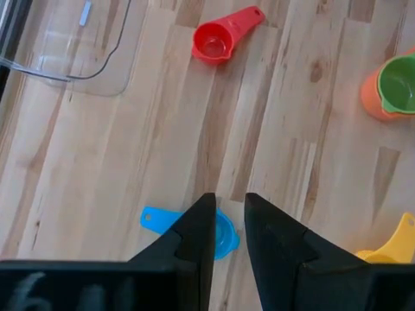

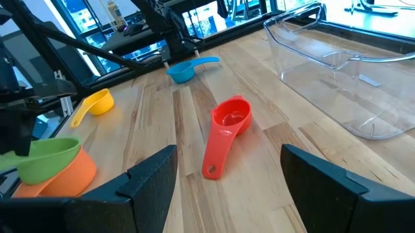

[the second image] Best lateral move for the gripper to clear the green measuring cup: right.
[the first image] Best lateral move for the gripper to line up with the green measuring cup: right.
